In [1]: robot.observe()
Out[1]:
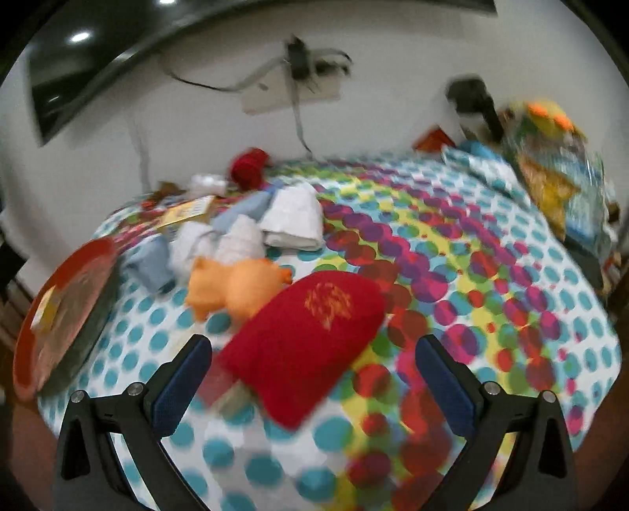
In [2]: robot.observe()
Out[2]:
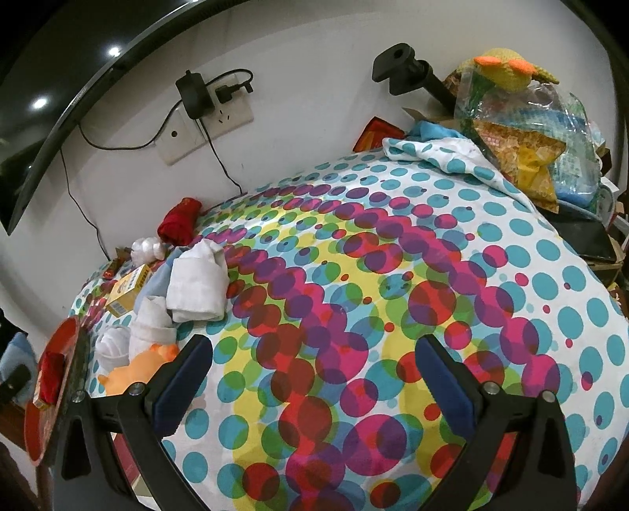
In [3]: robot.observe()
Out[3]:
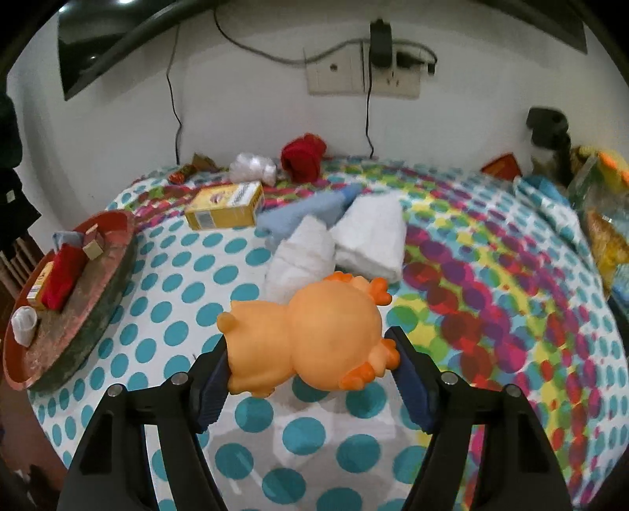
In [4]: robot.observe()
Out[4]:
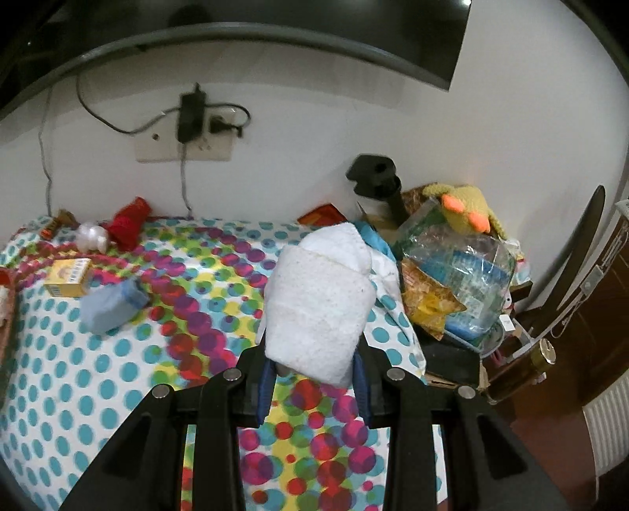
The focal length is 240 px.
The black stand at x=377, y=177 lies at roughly 32.5 cm from the camera.
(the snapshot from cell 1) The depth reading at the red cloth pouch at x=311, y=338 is 12.8 cm.
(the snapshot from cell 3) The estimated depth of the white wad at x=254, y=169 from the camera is 31.0 cm.
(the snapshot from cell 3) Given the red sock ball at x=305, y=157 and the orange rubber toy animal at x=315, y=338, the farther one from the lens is the red sock ball.
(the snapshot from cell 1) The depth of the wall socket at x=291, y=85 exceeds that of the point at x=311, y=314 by 19.1 cm.
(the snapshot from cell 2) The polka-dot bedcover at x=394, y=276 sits 17.0 cm from the camera.
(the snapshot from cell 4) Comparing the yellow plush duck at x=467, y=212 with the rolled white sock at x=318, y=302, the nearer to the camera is the rolled white sock.
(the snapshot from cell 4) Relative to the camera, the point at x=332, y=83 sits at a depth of 28.7 cm.
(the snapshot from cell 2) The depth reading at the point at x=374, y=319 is 15.1 cm.
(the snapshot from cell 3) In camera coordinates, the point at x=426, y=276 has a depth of 18.9 cm.
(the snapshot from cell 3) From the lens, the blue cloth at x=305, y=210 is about 19.3 cm away.
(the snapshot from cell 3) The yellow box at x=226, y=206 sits 24.3 cm from the camera.
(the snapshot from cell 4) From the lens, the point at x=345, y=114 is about 32.6 cm away.
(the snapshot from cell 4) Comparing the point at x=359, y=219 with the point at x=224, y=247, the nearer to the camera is the point at x=224, y=247.
